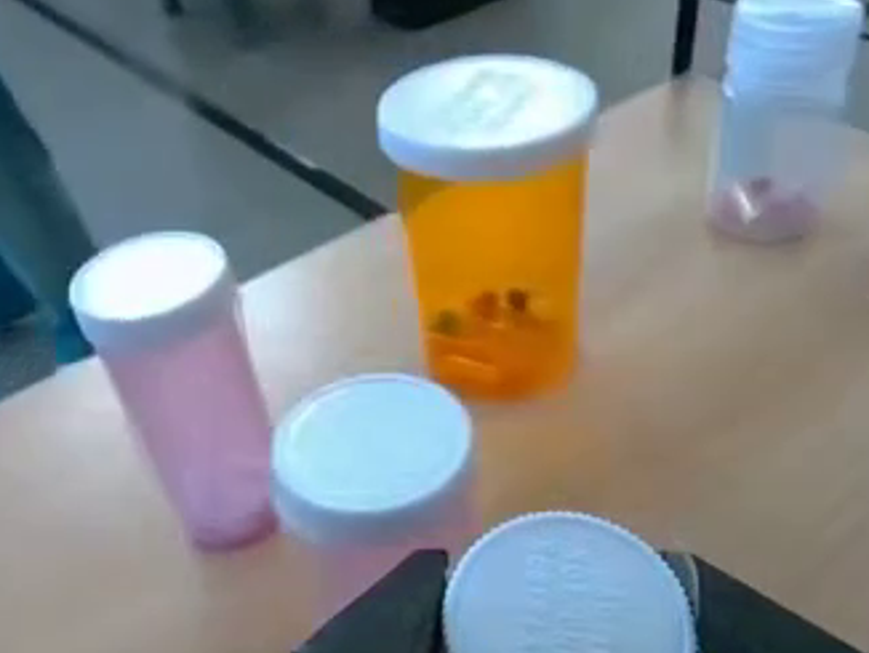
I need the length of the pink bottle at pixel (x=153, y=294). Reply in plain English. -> That's around 66 millimetres.
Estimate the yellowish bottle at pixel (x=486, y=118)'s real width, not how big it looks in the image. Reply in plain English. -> I'd put it at 38 millimetres.
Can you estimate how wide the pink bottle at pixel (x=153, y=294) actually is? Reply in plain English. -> Around 23 millimetres across.
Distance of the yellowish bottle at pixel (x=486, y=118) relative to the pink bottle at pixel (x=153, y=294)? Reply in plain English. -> Close to 73 millimetres.
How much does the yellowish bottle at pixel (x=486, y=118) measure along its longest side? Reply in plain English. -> Around 76 millimetres, longest side.
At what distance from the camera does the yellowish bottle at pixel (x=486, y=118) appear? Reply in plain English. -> Its depth is about 171 millimetres.
